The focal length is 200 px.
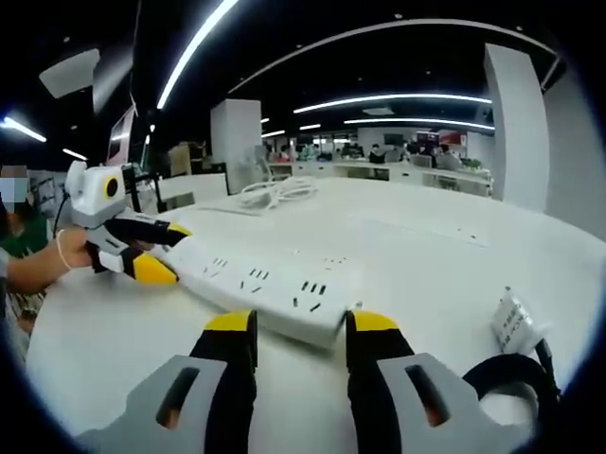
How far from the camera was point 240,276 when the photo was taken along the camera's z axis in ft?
0.489

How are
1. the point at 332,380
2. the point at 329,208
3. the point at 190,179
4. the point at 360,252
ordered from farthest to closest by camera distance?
the point at 190,179
the point at 329,208
the point at 360,252
the point at 332,380

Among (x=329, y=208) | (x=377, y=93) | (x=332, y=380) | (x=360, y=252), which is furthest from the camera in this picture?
(x=377, y=93)

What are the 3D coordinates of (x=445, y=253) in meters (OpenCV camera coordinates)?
(0.183, 0.036, 0.205)

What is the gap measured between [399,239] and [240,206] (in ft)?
1.227

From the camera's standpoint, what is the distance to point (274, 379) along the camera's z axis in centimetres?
9.0

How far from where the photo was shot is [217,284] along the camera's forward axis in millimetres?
144

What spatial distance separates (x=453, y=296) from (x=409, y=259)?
0.078m

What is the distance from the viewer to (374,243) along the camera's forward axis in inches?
10.09

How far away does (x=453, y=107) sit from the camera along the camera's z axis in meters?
3.009

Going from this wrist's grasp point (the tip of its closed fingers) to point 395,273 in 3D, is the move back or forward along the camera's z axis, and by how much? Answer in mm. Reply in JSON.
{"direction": "forward", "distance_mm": 56}

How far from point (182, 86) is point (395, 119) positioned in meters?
5.024

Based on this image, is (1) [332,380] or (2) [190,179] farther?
(2) [190,179]

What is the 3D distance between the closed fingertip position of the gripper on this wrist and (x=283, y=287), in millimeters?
28

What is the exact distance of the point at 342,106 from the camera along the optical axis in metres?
4.406

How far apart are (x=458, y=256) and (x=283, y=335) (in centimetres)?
22.6

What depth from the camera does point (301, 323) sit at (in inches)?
4.31

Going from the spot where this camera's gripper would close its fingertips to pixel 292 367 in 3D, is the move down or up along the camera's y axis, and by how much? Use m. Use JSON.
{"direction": "down", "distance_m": 0.030}

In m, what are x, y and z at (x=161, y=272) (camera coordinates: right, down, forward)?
(-0.117, 0.039, 0.134)

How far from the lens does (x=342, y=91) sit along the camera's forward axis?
389.7 cm

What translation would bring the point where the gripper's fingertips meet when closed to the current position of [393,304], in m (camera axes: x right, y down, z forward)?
(0.064, 0.009, 0.016)

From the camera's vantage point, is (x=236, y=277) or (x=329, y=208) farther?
(x=329, y=208)

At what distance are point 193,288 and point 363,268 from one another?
16.8 cm

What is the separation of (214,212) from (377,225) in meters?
0.384

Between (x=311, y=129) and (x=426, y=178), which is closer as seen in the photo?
(x=426, y=178)

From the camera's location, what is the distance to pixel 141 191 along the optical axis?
136.1 cm

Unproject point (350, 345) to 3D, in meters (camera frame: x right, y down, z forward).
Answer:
(0.022, 0.054, 0.076)
